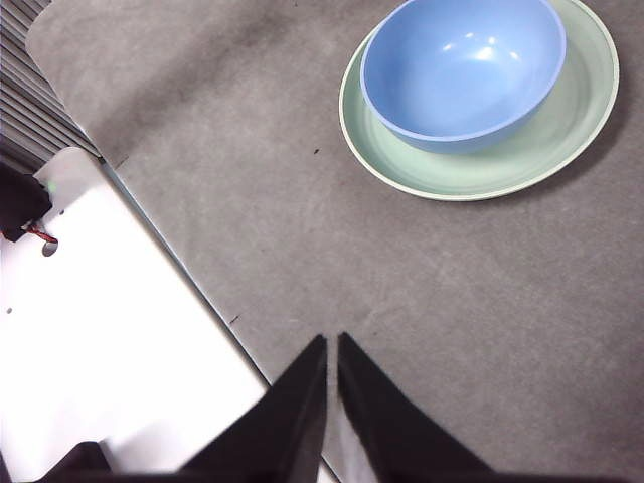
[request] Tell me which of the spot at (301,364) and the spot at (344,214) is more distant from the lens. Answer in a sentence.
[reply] For the spot at (301,364) versus the spot at (344,214), the deeper object is the spot at (344,214).
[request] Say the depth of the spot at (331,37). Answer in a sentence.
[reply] The depth of the spot at (331,37) is 0.436 meters.
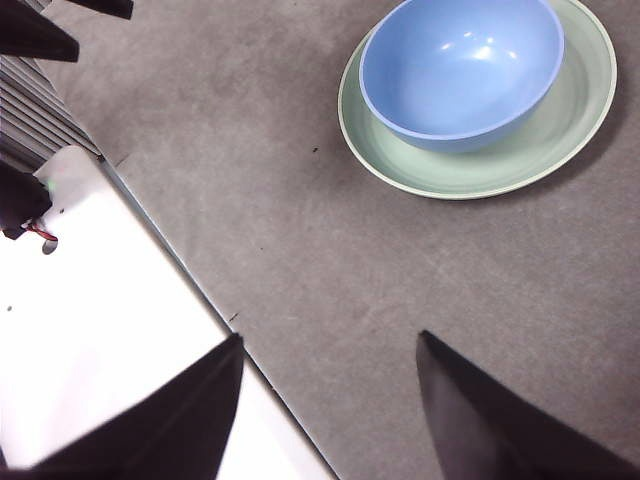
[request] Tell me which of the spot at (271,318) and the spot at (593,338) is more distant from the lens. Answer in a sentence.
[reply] For the spot at (271,318) versus the spot at (593,338), the deeper object is the spot at (271,318).
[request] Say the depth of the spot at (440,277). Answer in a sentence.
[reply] The depth of the spot at (440,277) is 0.318 meters.
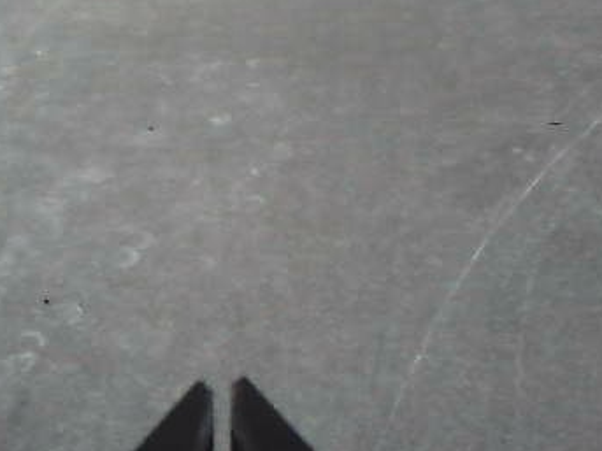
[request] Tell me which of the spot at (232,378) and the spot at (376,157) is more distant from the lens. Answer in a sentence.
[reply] For the spot at (232,378) versus the spot at (376,157), the deeper object is the spot at (376,157).
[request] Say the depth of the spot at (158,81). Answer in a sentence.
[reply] The depth of the spot at (158,81) is 0.511 meters.
